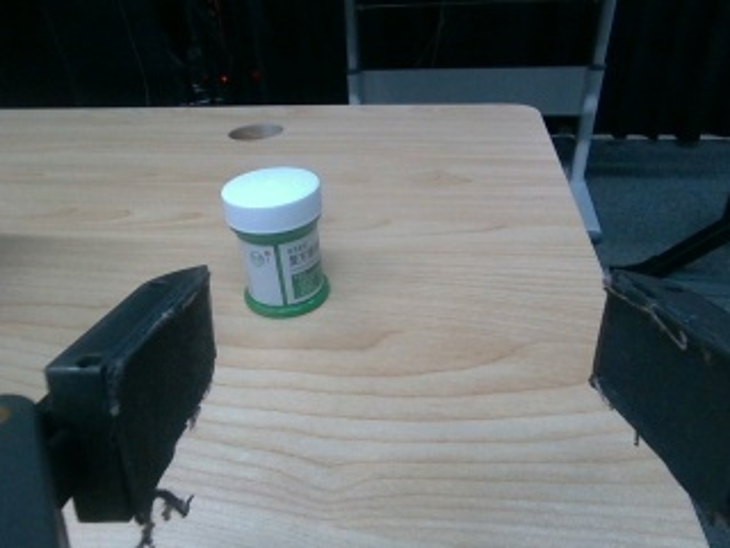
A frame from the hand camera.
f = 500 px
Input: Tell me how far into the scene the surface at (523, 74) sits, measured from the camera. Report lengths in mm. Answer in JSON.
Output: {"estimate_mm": 1397}
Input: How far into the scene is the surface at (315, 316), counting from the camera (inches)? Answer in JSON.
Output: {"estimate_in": 8.5}
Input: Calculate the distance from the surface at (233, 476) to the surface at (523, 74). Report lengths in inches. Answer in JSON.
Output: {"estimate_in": 58.0}
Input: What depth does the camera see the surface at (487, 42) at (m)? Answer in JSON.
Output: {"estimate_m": 1.696}
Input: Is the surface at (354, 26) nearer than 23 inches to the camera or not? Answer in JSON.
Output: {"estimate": false}
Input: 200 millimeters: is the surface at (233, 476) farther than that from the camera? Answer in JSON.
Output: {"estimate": false}
